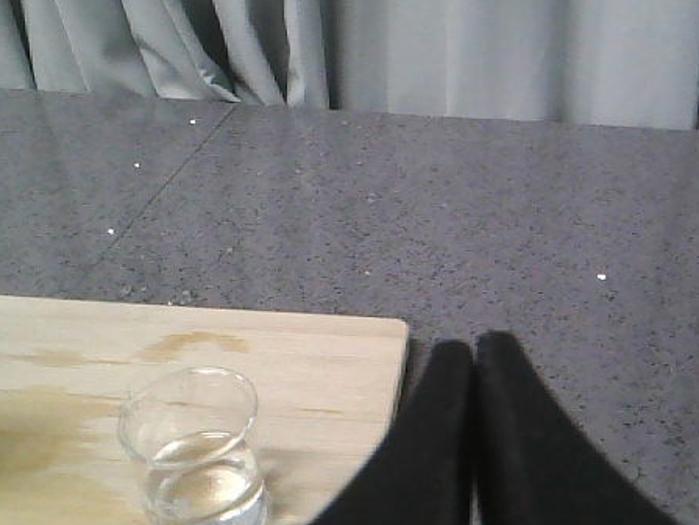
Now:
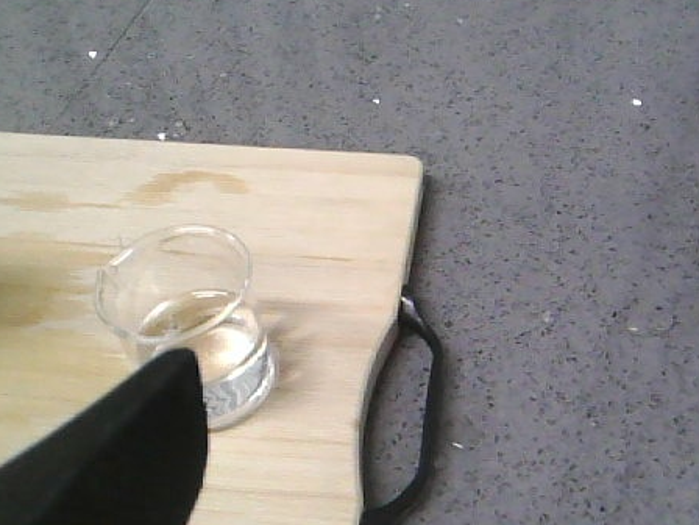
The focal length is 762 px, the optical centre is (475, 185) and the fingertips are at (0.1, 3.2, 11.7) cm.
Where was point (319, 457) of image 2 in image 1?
out of view
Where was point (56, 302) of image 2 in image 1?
[66, 449]
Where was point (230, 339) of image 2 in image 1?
[228, 480]
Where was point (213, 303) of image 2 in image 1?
[218, 441]
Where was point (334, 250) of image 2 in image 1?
[326, 403]
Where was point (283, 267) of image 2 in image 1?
[277, 418]
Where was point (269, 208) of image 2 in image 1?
[267, 365]
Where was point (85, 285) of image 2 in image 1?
[93, 433]
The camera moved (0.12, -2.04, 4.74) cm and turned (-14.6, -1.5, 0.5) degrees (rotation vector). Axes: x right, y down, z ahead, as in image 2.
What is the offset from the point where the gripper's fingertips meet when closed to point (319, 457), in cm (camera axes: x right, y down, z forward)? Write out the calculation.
In image 1: out of view, so can't triangulate
Depth by eye: about 26.9 cm
Right of the camera = (x - centre x) * depth / focal length = (319 - 475) * 26.9 / 762 = -5.5 cm
Down from the camera = (y - centre y) * depth / focal length = (457 - 185) * 26.9 / 762 = 9.6 cm
Offset = (right, down, depth) - fingertips = (-5.5, 9.6, 26.9) - (0.1, 3.2, 11.7) = (-5.6, 6.4, 15.2) cm
If I closed now, would that point be between the fingertips? no
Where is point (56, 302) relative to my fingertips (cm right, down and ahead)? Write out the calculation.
In image 1: (66, 449)
Lens distortion: small
With the camera's turn undone = (66, 449) rotated by (14.6, 1.5, -0.5) degrees = (113, 246)
Parallax in x = 113 - 56 = 57 px
Pixels from centre = 113 - 475 = -362 px
Depth = (focal length * move right - pixels from centre * move ahead) / parallax = (762 * 0.12 - (-362) * 4.74) / 57 = (91.44 - (-1715.88)) / 57 = 1807.32 / 57 = 31.7 cm
Right of the camera: about -17.2 cm
Down from the camera: about 4.8 cm
Offset = (right, down, depth) - fingertips = (-17.2, 4.8, 31.7) - (0.1, 3.2, 11.7) = (-17.3, 1.6, 20.0) cm
If I closed now, would that point be between the fingertips? no
